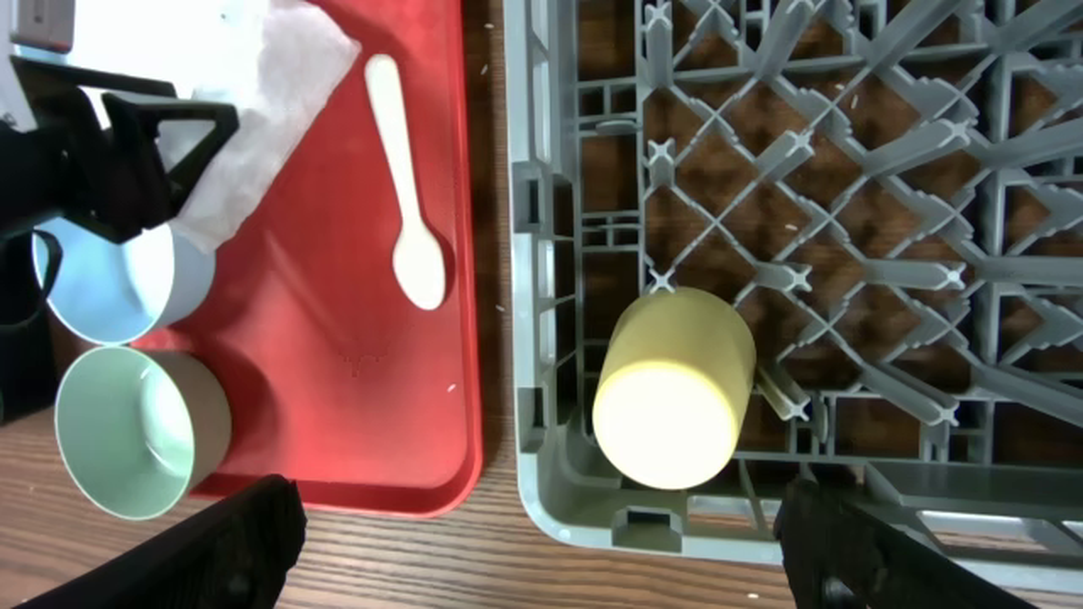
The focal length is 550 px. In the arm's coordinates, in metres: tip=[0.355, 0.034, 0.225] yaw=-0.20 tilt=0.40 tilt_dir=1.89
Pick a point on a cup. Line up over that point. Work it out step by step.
Cup: pixel (144, 425)
Going straight down, the gripper lands at: (606, 361)
Error right in the picture ≈ -0.358 m
Error up in the picture ≈ -0.086 m
Picture right, in the arm's axes = (cos(yaw), sin(yaw)) = (cos(-0.20), sin(-0.20)) = (0.980, -0.199)
Picture up, in the arm's axes = (-sin(yaw), cos(yaw)) = (0.199, 0.980)
Move = error right · picture right + error up · picture up = -0.358 · (0.980, -0.199) + (-0.086) · (0.199, 0.980) = (-0.368, -0.013) m
New position = tip + move = (0.355, 0.034) + (-0.368, -0.013) = (-0.013, 0.021) m
Length of the move = √((-0.368)² + (-0.013)²) = 0.368 m
Lined up to begin with (within 0.02 m)? 0.368 ≥ 0.02, so no
